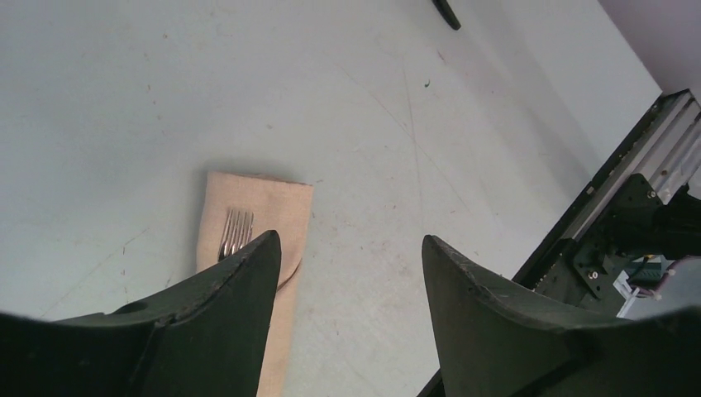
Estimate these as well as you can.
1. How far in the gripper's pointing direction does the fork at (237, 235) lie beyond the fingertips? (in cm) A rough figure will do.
10 centimetres
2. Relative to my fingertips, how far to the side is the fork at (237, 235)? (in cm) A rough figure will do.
Left 10 centimetres
